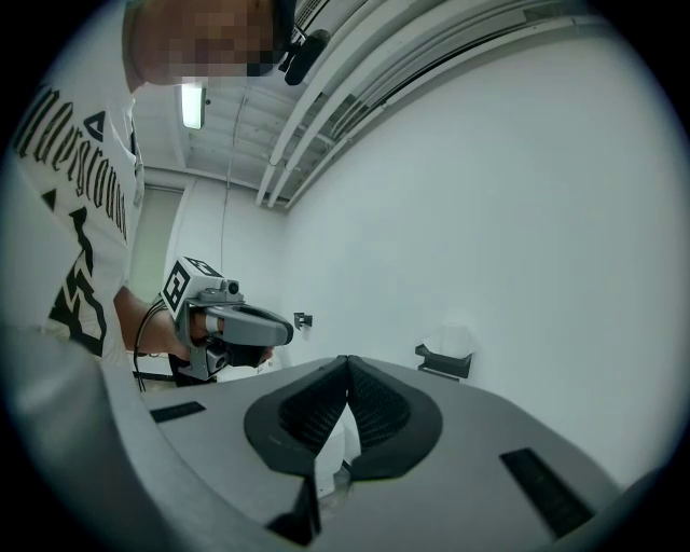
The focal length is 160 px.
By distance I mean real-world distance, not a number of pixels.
How far does pixel column 400, row 195 sit from pixel column 221, row 317? Use a full sentence.

The actual distance between pixel column 221, row 317 and pixel column 400, row 195 is close to 84 centimeters.

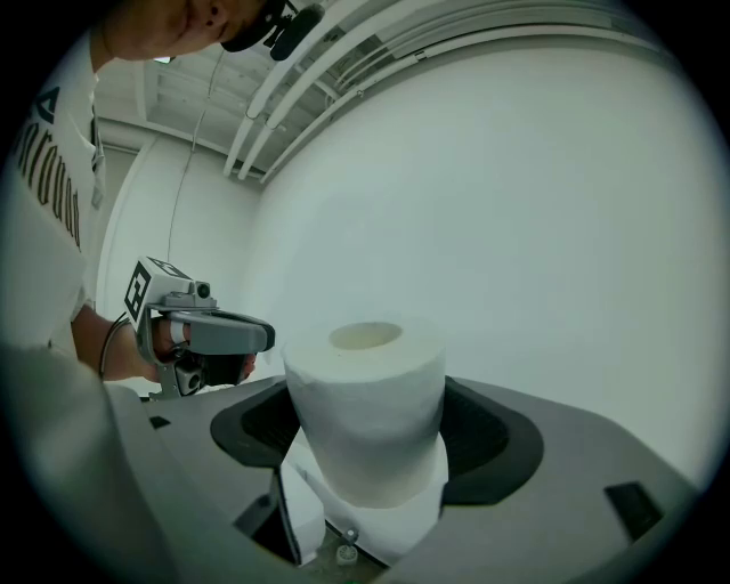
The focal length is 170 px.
How far does pixel column 334, row 213 sit from pixel column 406, row 136? Use a full sentence.

The actual distance between pixel column 406, row 136 and pixel column 334, row 213 is close to 42 centimeters.

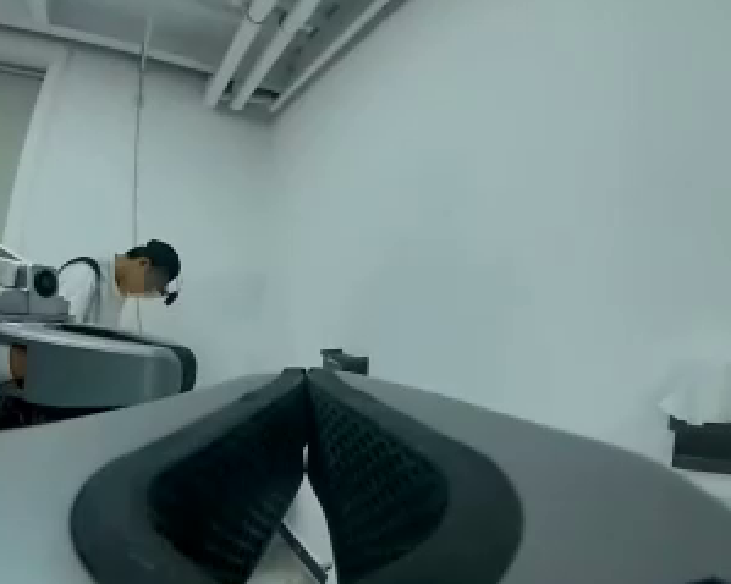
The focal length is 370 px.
How far does pixel column 624, row 377 sit from pixel column 363, row 260? Use a full sentence.

The actual distance between pixel column 363, row 260 and pixel column 624, row 377 is close to 97 centimeters.

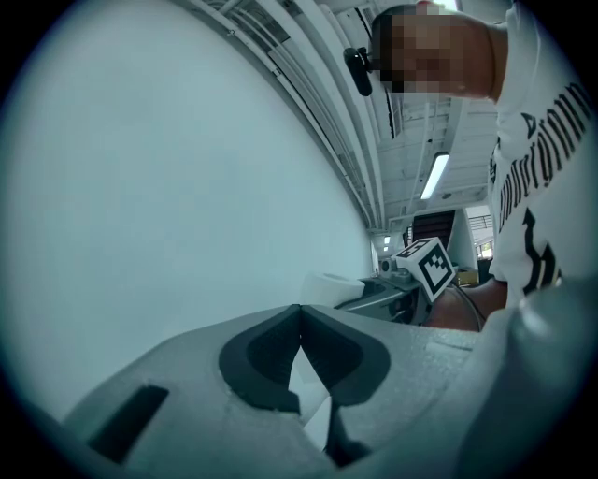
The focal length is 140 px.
How far does pixel column 241, row 216 sit from pixel column 235, row 128? Use a full sentence.

The actual distance between pixel column 235, row 128 and pixel column 241, row 216 is close to 37 centimeters.

